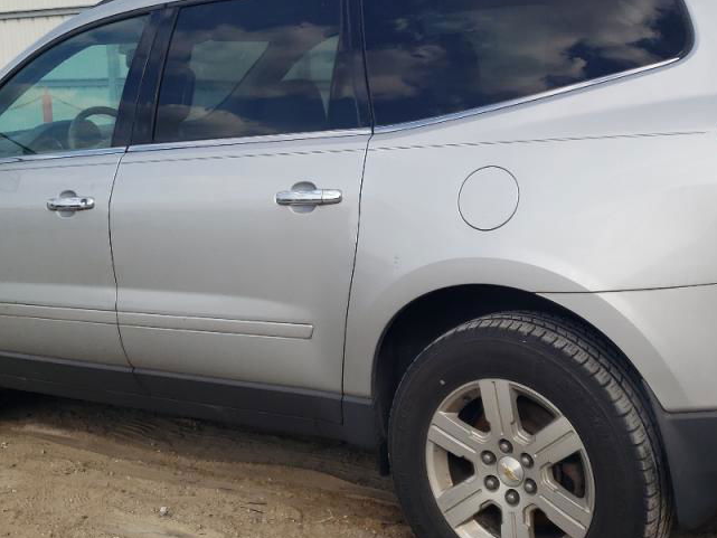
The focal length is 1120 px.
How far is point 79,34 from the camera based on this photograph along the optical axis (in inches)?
166

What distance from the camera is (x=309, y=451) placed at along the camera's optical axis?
453 cm

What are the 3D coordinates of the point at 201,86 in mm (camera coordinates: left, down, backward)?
(526, -615, -3789)

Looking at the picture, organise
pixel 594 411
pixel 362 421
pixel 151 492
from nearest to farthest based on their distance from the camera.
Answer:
pixel 594 411
pixel 362 421
pixel 151 492

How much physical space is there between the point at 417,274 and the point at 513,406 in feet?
1.46

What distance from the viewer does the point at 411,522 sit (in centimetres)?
324

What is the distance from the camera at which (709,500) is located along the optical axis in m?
2.76

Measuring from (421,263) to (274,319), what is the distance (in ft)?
1.98

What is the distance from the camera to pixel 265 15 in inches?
146

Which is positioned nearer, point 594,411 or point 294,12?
point 594,411

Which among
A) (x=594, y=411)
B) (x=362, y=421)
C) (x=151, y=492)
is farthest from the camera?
(x=151, y=492)

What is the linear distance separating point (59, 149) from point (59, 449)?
1315 millimetres

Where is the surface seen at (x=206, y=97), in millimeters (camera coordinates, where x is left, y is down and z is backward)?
(508, -574, -3767)

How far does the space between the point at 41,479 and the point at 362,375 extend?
1690mm

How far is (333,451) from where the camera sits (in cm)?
452

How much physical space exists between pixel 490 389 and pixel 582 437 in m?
0.29

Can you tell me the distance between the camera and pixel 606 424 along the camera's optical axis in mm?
2760

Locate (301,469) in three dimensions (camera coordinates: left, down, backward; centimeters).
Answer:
(22, 77, -434)

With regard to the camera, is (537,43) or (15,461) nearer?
(537,43)

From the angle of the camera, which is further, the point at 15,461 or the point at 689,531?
the point at 15,461

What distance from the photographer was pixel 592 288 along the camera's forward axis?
2762 mm

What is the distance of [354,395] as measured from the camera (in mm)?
3350

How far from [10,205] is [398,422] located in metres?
1.85
